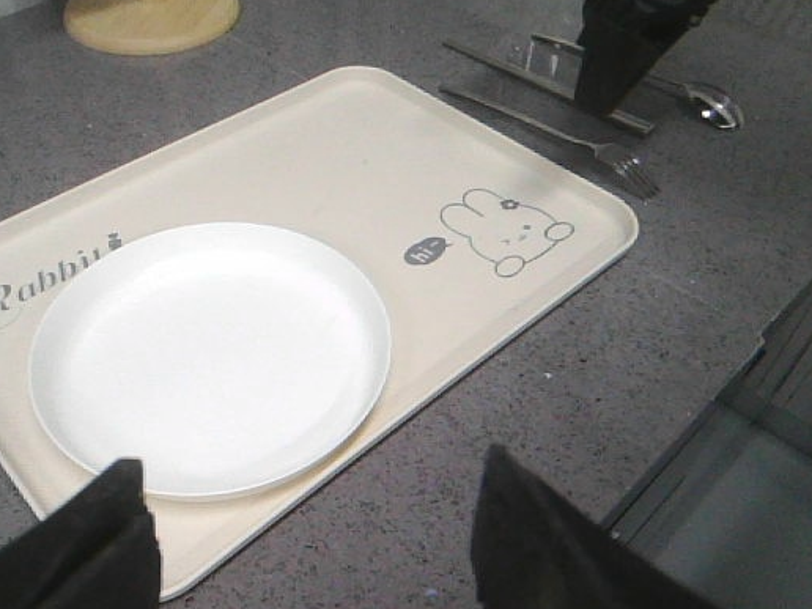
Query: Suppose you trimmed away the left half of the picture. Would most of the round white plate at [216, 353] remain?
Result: no
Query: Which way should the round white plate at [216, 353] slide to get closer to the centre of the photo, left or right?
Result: right
